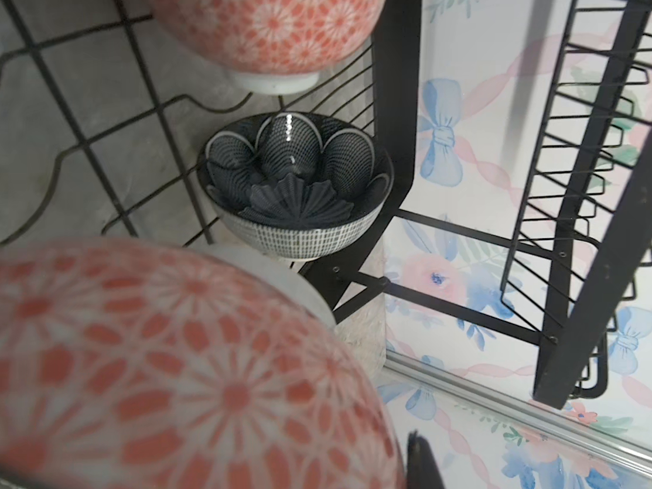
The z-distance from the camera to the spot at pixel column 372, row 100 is 432 millimeters.
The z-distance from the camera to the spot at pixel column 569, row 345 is 193 millimeters.
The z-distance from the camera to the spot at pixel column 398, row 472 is 67 millimeters.
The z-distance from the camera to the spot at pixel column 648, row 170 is 124 millimeters.
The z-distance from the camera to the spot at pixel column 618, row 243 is 146 millimeters.
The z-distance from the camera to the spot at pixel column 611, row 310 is 164 millimeters.
